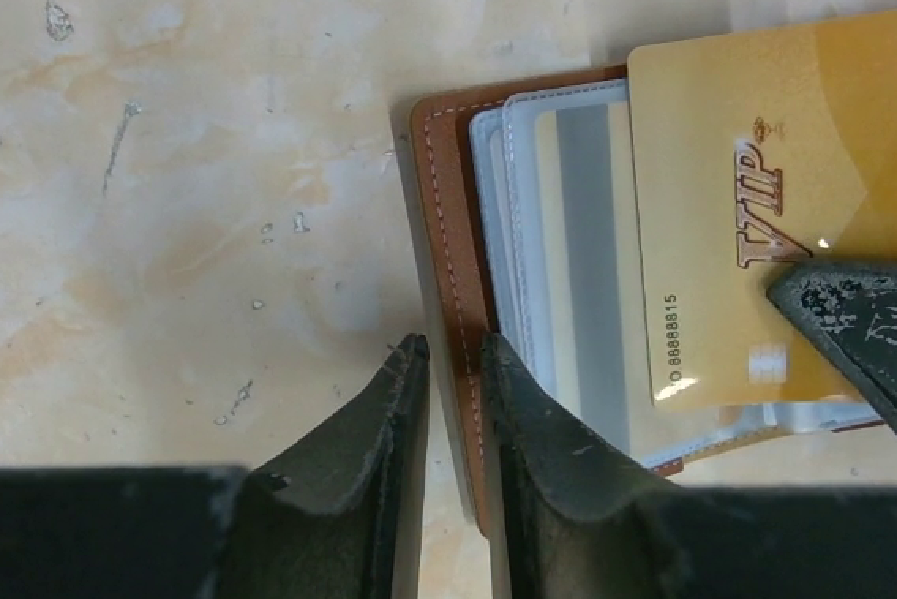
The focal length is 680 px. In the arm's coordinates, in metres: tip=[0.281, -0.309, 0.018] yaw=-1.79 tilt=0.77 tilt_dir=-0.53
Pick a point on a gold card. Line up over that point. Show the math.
Gold card: at (769, 106)
Where the gripper would land: (447, 347)
Error right in the picture: about 0.065 m
Error up in the picture: about 0.052 m
Picture right, in the arm's axes = (cos(yaw), sin(yaw)) = (cos(-1.79), sin(-1.79)) = (-0.217, -0.976)
Picture up, in the arm's axes = (-sin(yaw), cos(yaw)) = (0.976, -0.217)
Move = error right * picture right + error up * picture up = 0.065 * (-0.217, -0.976) + 0.052 * (0.976, -0.217) = (0.037, -0.075) m
New position = tip + move = (0.281, -0.309) + (0.037, -0.075) = (0.318, -0.384) m
Distance to move = sqrt(0.037^2 + (-0.075)^2) = 0.084 m
Already lined up (within 0.02 m)? 0.084 >= 0.02, so no
